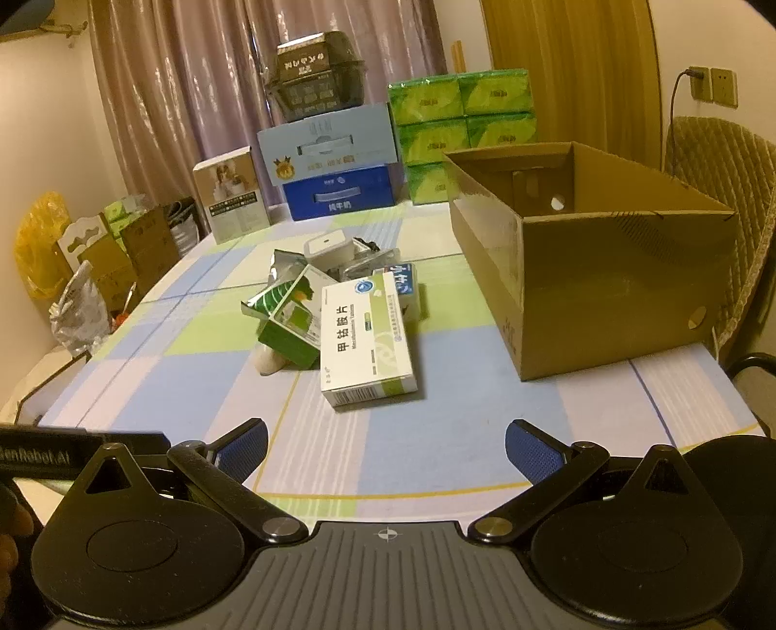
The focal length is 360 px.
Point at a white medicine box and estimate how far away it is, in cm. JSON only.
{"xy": [366, 339], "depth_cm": 29.5}
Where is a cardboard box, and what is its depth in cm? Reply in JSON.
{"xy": [626, 291], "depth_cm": 22.2}
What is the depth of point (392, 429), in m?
0.259
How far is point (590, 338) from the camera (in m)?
0.246
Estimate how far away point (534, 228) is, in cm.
19.9
